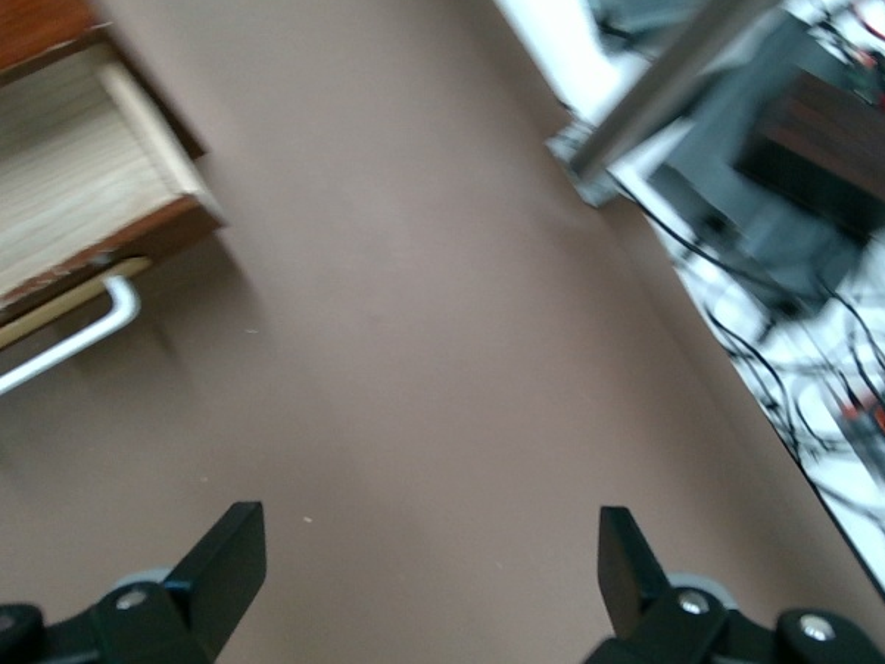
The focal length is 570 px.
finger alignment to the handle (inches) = left: 9.1, up: 1.5
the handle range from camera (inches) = 15.6
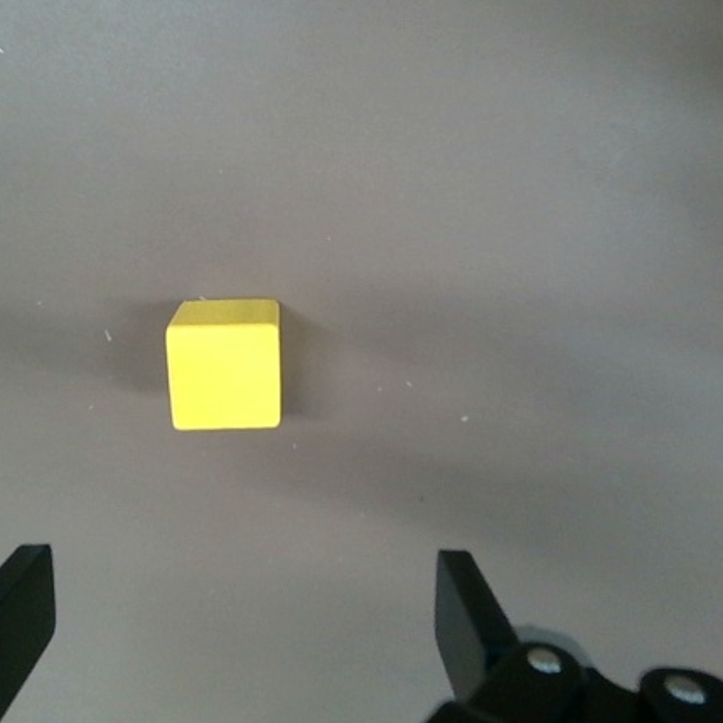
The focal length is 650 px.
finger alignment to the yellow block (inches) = left: 0.8, up: 1.5
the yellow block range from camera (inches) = 11.3
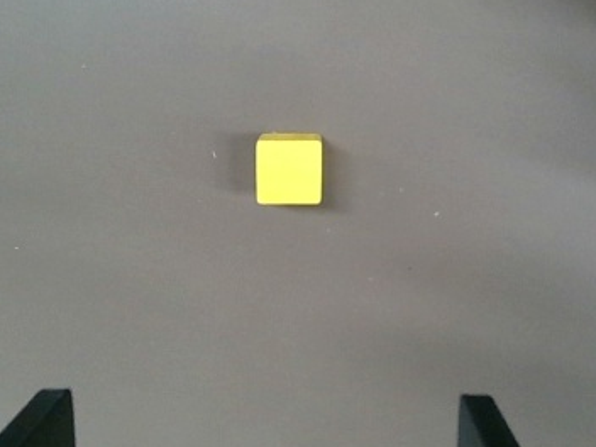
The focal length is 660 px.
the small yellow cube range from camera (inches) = 19.6
